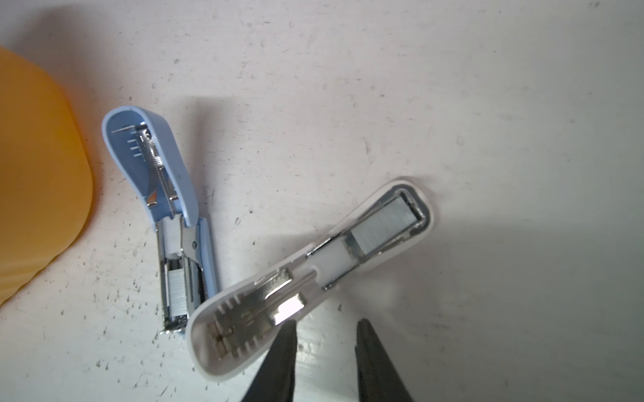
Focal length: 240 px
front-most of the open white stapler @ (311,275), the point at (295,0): open white stapler @ (311,275)
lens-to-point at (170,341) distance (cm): 14
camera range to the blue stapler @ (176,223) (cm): 13
